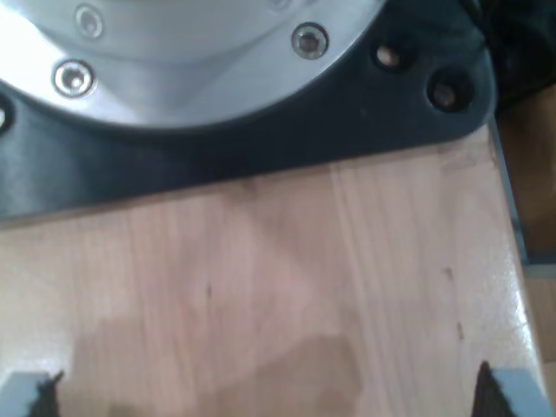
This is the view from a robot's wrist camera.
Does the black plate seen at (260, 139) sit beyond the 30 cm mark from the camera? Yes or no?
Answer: no
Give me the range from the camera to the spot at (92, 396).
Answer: roughly 17.2 cm
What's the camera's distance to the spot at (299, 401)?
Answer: roughly 17.6 cm
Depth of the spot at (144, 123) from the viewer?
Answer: roughly 16.4 cm
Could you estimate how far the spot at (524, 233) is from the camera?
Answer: roughly 97.6 cm
